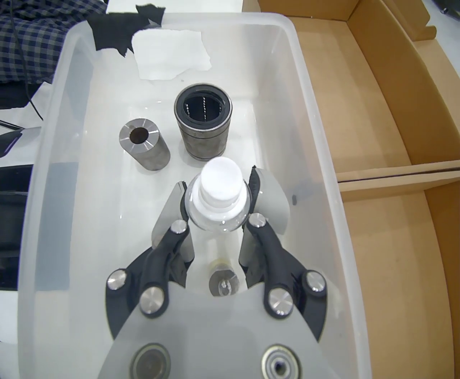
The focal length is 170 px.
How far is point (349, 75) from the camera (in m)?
0.26
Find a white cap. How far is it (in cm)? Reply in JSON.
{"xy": [219, 195], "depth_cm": 7.8}
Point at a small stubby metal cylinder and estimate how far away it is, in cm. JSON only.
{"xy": [141, 140], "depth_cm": 17.1}
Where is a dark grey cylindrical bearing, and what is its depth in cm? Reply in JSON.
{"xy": [202, 107], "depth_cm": 16.7}
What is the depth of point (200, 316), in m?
0.05
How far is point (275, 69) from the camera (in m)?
0.17
